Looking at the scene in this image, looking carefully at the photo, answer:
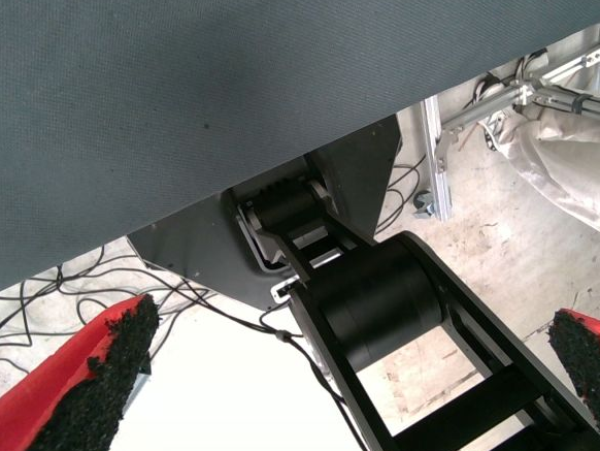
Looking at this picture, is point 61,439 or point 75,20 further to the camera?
point 75,20

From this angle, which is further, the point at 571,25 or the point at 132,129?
the point at 571,25

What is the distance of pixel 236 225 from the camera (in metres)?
0.862

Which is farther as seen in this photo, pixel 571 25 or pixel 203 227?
pixel 203 227

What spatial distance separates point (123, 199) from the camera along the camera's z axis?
0.502 feet

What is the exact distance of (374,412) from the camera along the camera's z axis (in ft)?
1.188

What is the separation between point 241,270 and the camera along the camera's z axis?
92.2 centimetres

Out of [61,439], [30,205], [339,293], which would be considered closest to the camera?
[61,439]

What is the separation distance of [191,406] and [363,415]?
4.219 ft

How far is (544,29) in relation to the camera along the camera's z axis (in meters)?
0.183

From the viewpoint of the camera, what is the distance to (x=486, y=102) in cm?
123.8

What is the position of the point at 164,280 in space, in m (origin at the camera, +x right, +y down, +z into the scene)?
(-0.392, 0.158, 1.180)

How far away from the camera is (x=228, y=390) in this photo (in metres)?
1.495

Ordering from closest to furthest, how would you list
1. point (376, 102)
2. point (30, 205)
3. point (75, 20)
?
point (75, 20), point (30, 205), point (376, 102)

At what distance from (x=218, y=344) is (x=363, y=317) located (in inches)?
40.53

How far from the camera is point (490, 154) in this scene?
4.764 feet

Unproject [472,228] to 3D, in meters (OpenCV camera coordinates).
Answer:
(0.711, 0.013, 1.618)

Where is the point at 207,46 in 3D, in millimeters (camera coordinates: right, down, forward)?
(-32, -61, 138)

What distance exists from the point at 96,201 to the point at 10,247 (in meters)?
0.033

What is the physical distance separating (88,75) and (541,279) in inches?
91.97

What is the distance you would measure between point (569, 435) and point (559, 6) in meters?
0.330

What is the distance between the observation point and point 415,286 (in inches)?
17.94

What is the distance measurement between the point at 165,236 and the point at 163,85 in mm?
730
